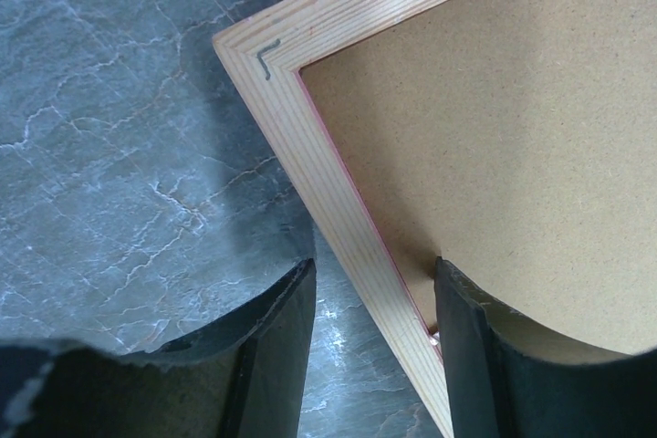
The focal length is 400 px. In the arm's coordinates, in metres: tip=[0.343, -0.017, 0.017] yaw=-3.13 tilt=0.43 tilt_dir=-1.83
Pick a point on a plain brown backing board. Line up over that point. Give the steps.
Plain brown backing board: at (544, 123)
Going straight down, the gripper lands at: (374, 263)
Offset right in the picture ~ 0.060 m
Offset up in the picture ~ 0.052 m
Picture right, in the arm's axes = (cos(yaw), sin(yaw)) = (cos(-3.13), sin(-3.13)) = (-1.000, -0.012)
Picture up, in the arm's axes = (-sin(yaw), cos(yaw)) = (0.012, -1.000)
Move = offset right * picture right + offset up * picture up = 0.060 * (-1.000, -0.012) + 0.052 * (0.012, -1.000) = (-0.059, -0.053) m
Goal = tip + move = (0.343, -0.017) + (-0.059, -0.053) = (0.284, -0.070) m
Length of the move = sqrt((-0.059)**2 + (-0.053)**2) = 0.079 m
Lined up to begin with (within 0.02 m)? 0.079 >= 0.02, so no
